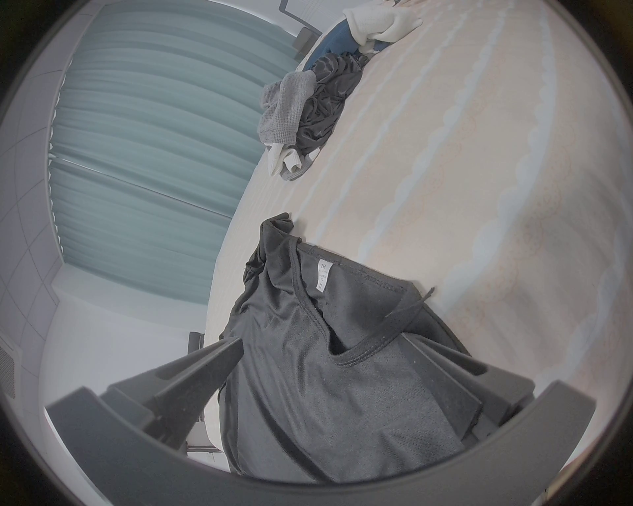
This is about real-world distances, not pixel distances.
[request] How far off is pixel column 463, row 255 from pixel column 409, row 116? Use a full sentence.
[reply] Pixel column 463, row 255 lies at a distance from pixel column 409, row 116 of about 15.6 cm.
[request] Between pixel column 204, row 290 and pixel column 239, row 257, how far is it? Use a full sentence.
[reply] Pixel column 239, row 257 and pixel column 204, row 290 sit about 214.9 cm from each other.
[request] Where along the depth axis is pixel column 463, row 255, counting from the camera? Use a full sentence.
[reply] From the viewpoint of this photo, pixel column 463, row 255 is 8.1 cm away.
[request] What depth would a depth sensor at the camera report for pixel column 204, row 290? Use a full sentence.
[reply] Pixel column 204, row 290 has a depth from the camera of 215.7 cm.
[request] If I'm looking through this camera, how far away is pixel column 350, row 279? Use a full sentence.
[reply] Pixel column 350, row 279 lies at roughly 14.7 cm from the camera.
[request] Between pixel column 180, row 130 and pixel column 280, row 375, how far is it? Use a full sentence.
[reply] The distance of pixel column 280, row 375 from pixel column 180, row 130 is about 173.2 cm.
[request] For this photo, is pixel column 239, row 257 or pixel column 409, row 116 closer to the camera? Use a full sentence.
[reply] For pixel column 239, row 257 versus pixel column 409, row 116, closer to the camera is pixel column 409, row 116.
